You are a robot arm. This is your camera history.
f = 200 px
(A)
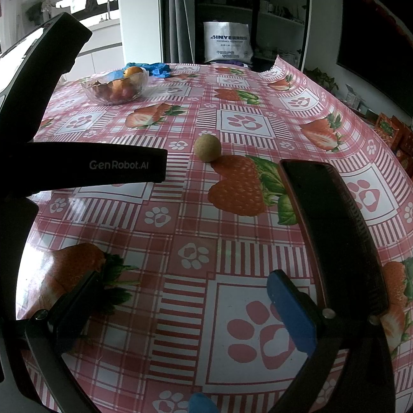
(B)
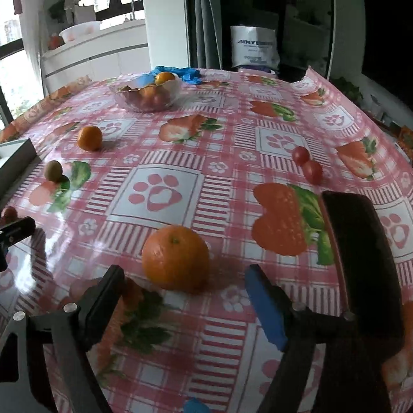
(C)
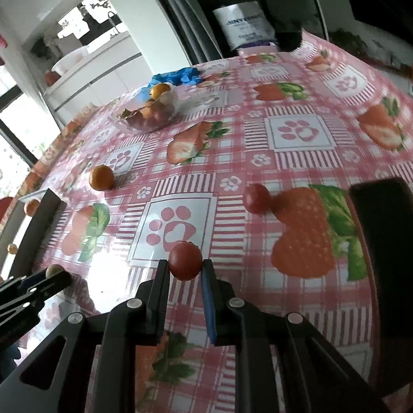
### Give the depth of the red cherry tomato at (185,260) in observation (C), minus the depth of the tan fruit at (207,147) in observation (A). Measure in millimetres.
-52 mm

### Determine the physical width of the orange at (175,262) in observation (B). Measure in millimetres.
approx. 39 mm

